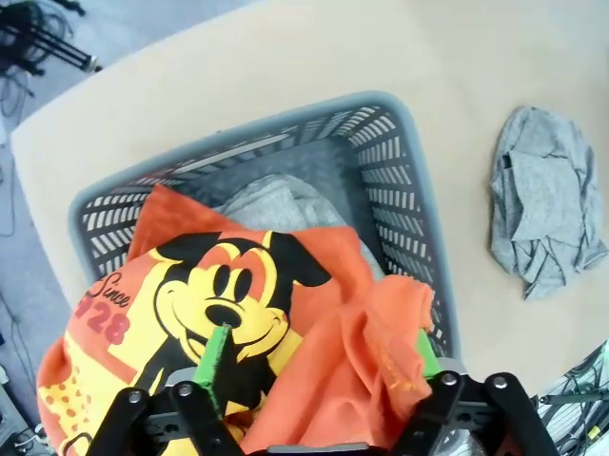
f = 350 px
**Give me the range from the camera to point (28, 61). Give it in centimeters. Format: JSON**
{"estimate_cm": 96.3}

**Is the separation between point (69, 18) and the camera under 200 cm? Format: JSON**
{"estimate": true}

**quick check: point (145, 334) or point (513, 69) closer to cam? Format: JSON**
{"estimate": "point (145, 334)"}

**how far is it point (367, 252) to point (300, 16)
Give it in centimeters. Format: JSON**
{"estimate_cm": 23.4}

